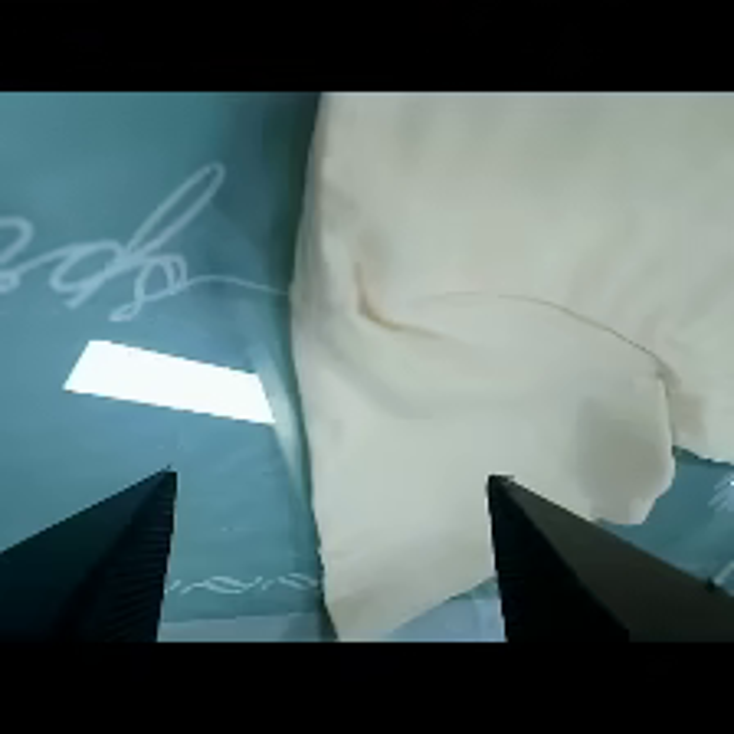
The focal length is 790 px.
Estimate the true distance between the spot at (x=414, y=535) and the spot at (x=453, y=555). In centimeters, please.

Roughly 4.0cm.

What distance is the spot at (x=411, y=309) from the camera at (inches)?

About 9.4in.

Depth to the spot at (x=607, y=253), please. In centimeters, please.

About 27.0cm from the camera.

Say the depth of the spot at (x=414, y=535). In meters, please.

Approximately 0.325m.

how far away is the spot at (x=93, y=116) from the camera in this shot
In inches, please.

Close to 6.2in.

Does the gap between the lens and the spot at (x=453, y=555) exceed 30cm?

Yes.

